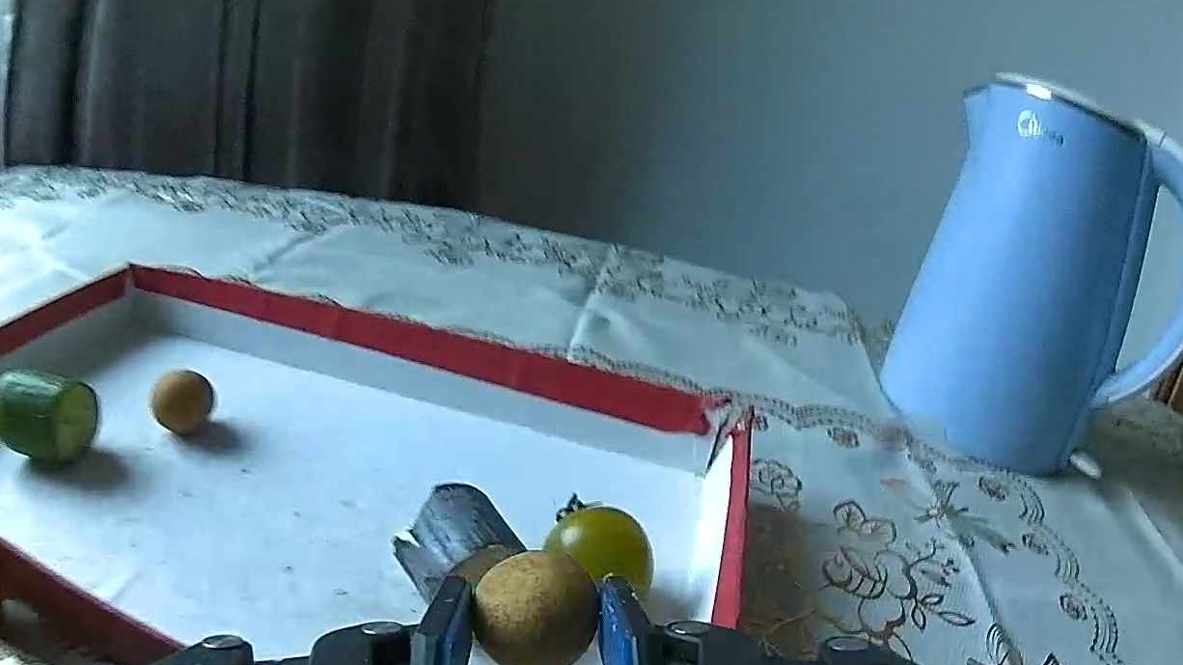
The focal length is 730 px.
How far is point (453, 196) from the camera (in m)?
1.361
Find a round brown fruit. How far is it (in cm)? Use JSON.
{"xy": [534, 612], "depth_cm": 12.8}
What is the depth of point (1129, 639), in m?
0.244
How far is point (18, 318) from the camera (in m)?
0.272
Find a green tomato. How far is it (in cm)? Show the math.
Position in the image: (603, 541)
Opposite edges: (554, 519), (654, 567)
Size in the image = √((654 − 554)² + (567 − 519)²) = 111 px
Real size ≈ 3.4 cm
Depth = focal length × real size ÷ size in the image = 730 × 3.4 ÷ 111 = 22.4 cm
